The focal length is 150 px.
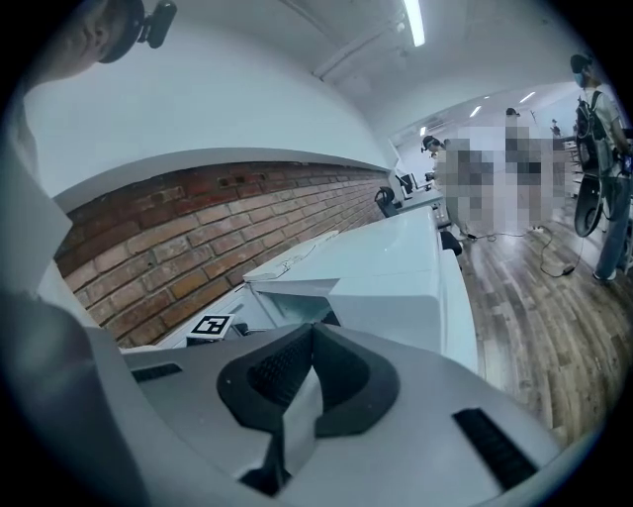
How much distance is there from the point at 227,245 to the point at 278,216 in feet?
0.894

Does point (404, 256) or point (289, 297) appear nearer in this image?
point (404, 256)

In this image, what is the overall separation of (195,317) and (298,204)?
67.7cm

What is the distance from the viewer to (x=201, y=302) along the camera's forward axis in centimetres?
38.9

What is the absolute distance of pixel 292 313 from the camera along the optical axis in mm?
487

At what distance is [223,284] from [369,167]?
2.094 metres

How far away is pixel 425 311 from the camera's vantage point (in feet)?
0.291

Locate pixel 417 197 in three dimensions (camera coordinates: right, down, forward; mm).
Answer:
(1791, -967, 2283)

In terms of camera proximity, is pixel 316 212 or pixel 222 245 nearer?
pixel 222 245

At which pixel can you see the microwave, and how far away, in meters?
[396, 268], 0.131 meters

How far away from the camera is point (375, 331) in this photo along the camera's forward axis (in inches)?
4.98

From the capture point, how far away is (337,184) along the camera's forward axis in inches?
45.42

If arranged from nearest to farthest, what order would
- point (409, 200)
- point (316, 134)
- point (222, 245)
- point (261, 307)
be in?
point (261, 307), point (222, 245), point (316, 134), point (409, 200)

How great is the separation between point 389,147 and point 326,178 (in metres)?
2.674

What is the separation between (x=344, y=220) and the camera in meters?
1.100

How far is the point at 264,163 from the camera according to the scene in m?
0.669

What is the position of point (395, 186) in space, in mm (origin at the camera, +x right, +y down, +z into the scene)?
(1628, -1362, 2775)

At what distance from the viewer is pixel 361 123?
1959 mm
